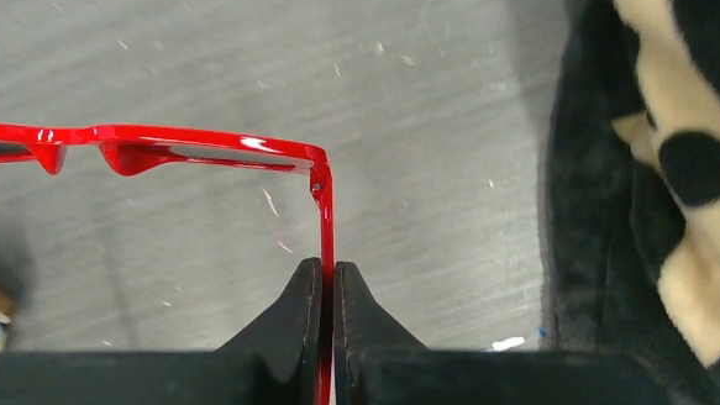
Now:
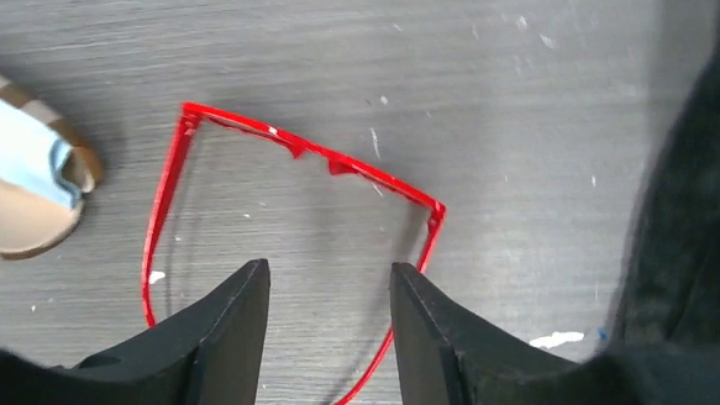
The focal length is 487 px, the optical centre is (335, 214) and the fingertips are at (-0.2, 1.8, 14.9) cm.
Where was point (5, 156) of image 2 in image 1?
out of view
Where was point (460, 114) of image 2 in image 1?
[343, 152]
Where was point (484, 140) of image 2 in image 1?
[374, 171]
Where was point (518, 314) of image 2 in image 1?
[455, 333]
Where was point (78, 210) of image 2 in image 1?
[1, 341]
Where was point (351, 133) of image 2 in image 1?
[245, 199]
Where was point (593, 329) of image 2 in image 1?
[532, 329]
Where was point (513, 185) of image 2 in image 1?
[414, 208]
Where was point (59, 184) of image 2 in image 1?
out of view
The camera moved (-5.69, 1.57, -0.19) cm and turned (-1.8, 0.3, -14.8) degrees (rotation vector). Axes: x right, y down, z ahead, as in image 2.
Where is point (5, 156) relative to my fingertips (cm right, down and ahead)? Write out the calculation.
Match in image 1: out of view, so can't triangulate
Depth ≈ 27.8 cm
Right of the camera ≈ -19.1 cm
Down from the camera ≈ -3.4 cm
From the fingertips = (right, down, depth) - fingertips = (-19.1, -3.4, 27.8) - (-0.2, 1.8, 14.9) = (-18.9, -5.2, 12.9) cm
Between the fingers? no
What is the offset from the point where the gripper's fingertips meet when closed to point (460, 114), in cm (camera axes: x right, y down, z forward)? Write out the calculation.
Match in image 1: (343, 152)
Lens distortion: small
With the camera's turn undone = (343, 152) rotated by (1.8, -0.3, 14.8) degrees = (358, 140)
Disparity in x = 358 - 460 = -102 px
Pixels from centre = 358 - 335 = 23 px
Depth = (focal length · move right - pixels from centre · move ahead) / disparity = (487 · (-5.69) - 23 · (-0.19)) / (-102) = (-2771.03 - (-4.37)) / (-102) = -2766.66 / (-102) = 27.1 cm
Right of the camera = (x - centre x) · depth / focal length = (460 - 335) · 27.1 / 487 = 7.0 cm
Down from the camera = (y - centre y) · depth / focal length = (114 - 214) · 27.1 / 487 = -5.6 cm
From the fingertips = (right, down, depth) - fingertips = (7.0, -5.6, 27.1) - (-0.2, 1.8, 14.9) = (7.2, -7.4, 12.2) cm
Between the fingers? no
